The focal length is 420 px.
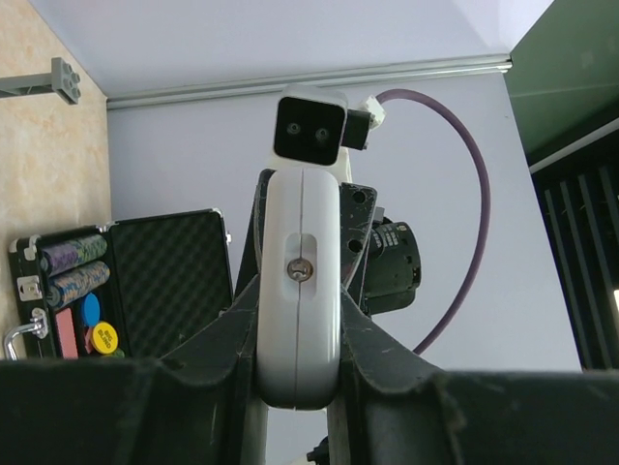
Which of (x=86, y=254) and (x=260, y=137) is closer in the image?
(x=86, y=254)

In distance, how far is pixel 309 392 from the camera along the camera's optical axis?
0.082m

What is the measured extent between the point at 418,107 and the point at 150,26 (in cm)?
60.4

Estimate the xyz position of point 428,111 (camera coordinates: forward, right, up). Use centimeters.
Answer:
(99.1, 28.0, 28.3)

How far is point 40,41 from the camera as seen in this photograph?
62.7 cm

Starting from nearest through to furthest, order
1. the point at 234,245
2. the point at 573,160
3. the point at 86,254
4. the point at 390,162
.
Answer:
the point at 86,254, the point at 234,245, the point at 390,162, the point at 573,160

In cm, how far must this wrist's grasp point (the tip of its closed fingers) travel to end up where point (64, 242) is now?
51.8

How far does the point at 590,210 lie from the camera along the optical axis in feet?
7.363

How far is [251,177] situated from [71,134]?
369 millimetres

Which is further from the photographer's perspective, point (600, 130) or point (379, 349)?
point (600, 130)

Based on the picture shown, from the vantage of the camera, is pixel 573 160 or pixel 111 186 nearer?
pixel 111 186

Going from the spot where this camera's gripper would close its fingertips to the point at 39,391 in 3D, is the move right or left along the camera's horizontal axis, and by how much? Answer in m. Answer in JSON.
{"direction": "left", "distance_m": 0.017}

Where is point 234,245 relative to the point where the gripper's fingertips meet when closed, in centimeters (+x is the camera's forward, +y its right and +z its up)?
(74.8, -15.7, -0.9)

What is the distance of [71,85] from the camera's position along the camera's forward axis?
385 millimetres

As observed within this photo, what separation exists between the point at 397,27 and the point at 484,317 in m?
0.630

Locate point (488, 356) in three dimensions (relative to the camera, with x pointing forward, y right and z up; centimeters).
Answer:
(88.7, 37.6, -26.1)

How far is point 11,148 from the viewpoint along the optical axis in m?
0.517

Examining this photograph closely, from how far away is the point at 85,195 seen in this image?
72.4 centimetres

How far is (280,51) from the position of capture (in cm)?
87.1

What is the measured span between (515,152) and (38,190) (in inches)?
37.85

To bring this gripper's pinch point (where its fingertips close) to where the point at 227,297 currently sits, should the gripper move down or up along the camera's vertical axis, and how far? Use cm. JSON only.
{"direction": "down", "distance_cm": 10.6}

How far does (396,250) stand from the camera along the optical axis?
0.325m

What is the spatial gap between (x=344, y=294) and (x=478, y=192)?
0.917 meters

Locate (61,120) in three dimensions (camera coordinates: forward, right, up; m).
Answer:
(0.663, -0.404, 0.182)

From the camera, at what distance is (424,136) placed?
3.215 feet

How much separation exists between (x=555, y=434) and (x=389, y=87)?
3.430ft

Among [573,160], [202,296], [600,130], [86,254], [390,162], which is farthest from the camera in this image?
[573,160]
